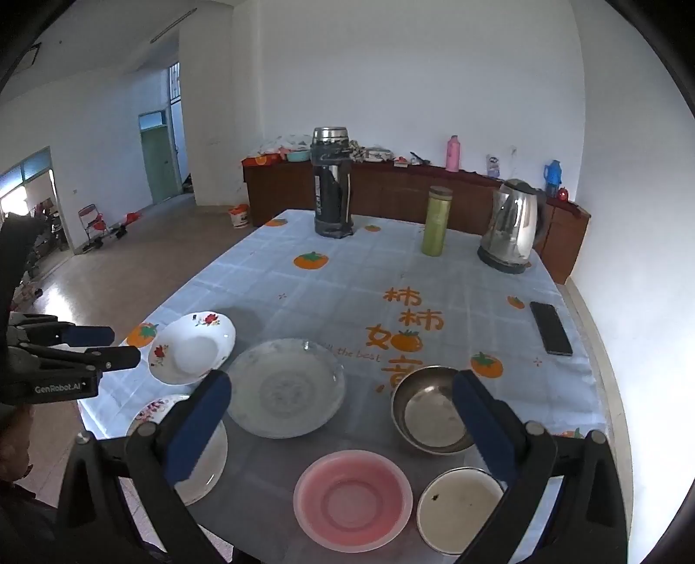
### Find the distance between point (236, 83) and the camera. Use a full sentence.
Judging by eye, point (236, 83) is 2.41 m from the camera.

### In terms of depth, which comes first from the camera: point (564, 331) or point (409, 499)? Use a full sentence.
Depth-wise, of point (564, 331) and point (409, 499), the nearer is point (409, 499).

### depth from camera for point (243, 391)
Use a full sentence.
Relative to the camera, point (243, 391) sits at a depth of 0.36 m.

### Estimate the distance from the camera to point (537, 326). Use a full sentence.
Point (537, 326) lies at roughly 0.46 m from the camera.

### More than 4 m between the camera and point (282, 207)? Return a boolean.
false

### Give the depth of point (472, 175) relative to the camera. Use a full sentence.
In camera coordinates, point (472, 175) has a depth of 2.13 m.

